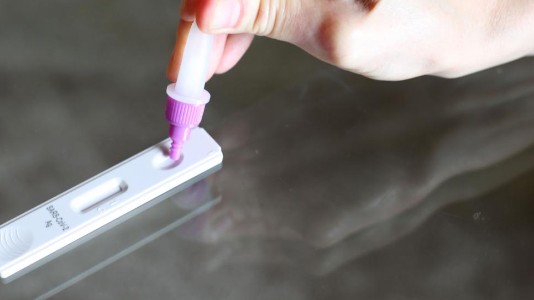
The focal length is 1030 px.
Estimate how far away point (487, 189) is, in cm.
27.7
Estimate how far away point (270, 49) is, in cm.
30.8
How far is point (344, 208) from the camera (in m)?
0.269
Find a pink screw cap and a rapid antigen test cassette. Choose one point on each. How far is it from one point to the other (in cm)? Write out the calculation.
Pink screw cap: at (182, 117), depth ≈ 26.1 cm
Rapid antigen test cassette: at (96, 202), depth ≈ 26.6 cm
Difference in the image plane ≈ 3.2 cm
Depth difference = 26.6 − 26.1 = 0.5 cm
Total distance = √(difference in the image plane² + depth difference²) = √(3.2² + 0.5²) = 3.2 cm
